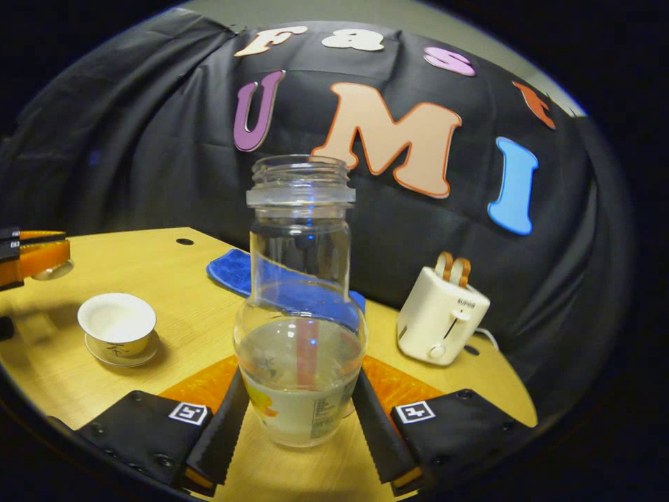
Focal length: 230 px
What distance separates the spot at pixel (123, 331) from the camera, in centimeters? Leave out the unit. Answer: 13.0
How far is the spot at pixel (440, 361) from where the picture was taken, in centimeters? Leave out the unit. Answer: 32.8
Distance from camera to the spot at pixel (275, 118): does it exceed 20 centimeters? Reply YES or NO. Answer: YES.
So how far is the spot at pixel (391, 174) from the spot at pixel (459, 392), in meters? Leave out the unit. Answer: 0.547
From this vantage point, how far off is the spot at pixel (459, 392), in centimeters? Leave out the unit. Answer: 7.2
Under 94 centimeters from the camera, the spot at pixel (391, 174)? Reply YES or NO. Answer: YES.
